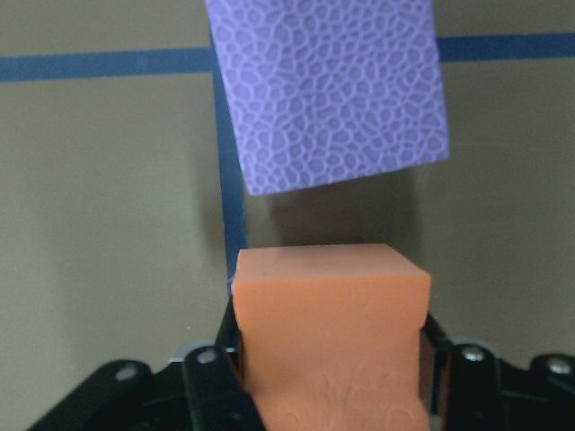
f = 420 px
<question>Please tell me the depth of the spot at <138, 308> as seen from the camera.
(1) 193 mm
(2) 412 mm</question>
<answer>(1) 193 mm</answer>
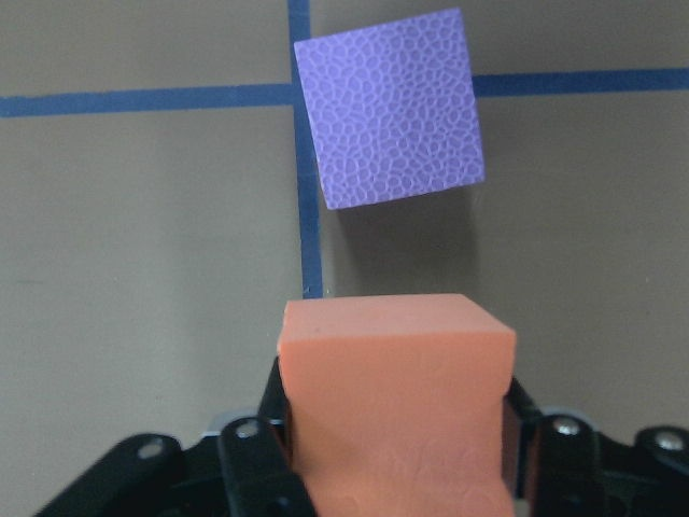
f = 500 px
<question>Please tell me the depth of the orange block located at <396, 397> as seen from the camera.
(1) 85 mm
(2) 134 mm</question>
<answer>(2) 134 mm</answer>
